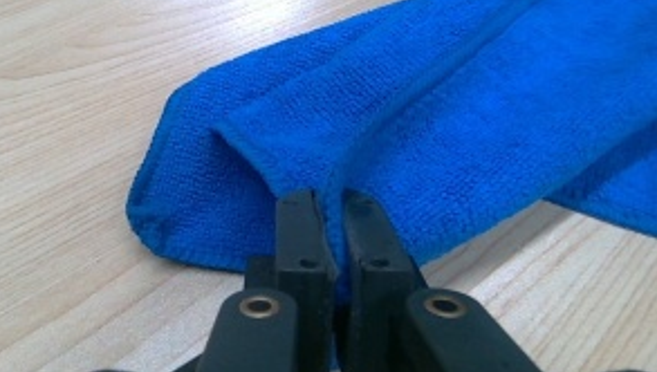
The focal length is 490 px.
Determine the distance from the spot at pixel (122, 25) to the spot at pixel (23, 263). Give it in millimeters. Around 110 millimeters
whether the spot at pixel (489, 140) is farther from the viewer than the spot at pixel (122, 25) Nope
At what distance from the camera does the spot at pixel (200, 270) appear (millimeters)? Around 129 millimeters
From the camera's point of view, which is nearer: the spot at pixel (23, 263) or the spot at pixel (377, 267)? The spot at pixel (377, 267)
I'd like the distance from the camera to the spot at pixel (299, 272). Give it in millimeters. Around 78 millimeters
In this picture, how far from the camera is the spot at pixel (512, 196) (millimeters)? Around 135 millimeters
